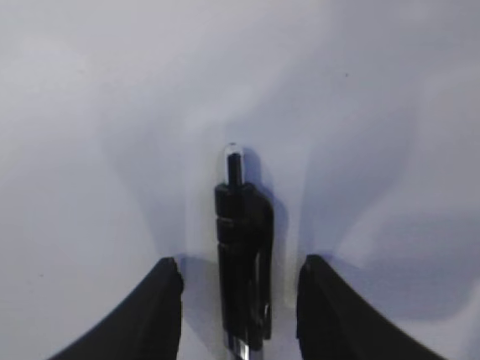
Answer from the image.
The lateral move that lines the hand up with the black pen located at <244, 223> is 2 mm right.
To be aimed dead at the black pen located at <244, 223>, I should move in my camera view up.
